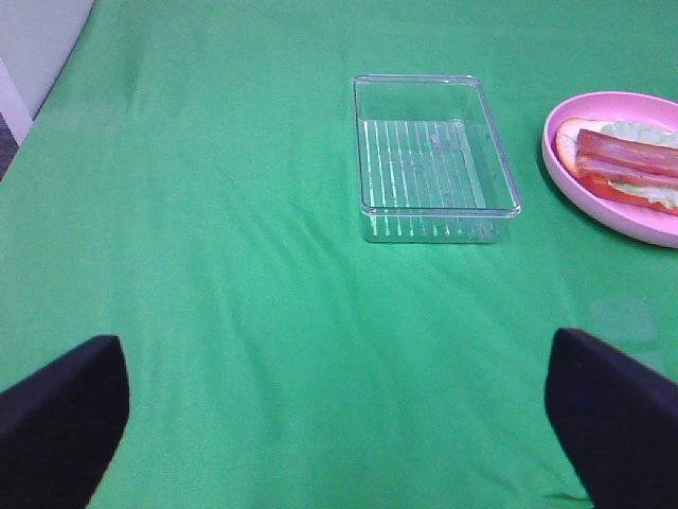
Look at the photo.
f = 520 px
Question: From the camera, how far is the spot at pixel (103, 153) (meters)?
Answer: 0.524 meters.

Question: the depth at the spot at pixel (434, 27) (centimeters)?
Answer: 71.0 centimeters.

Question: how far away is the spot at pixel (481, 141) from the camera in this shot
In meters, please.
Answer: 0.530 meters.

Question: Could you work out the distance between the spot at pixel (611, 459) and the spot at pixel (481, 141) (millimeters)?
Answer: 462 millimeters.

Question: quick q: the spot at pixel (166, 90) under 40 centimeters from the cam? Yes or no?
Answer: No.

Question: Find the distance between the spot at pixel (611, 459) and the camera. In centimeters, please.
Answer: 9.8 centimeters.

